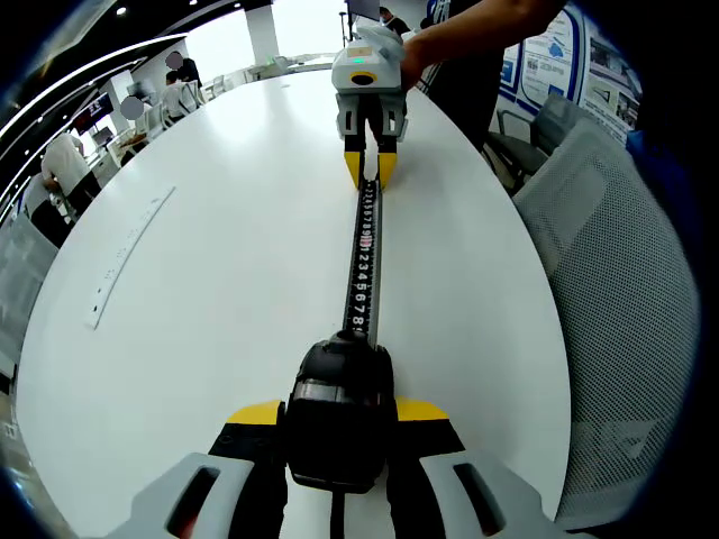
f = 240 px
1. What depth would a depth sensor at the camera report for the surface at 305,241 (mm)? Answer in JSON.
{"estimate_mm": 241}
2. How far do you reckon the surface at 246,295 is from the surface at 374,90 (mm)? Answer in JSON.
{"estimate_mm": 265}
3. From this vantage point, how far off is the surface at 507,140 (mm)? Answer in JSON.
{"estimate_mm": 1120}
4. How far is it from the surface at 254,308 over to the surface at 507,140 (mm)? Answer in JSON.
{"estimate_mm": 1803}
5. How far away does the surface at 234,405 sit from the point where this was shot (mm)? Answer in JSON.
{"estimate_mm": 157}
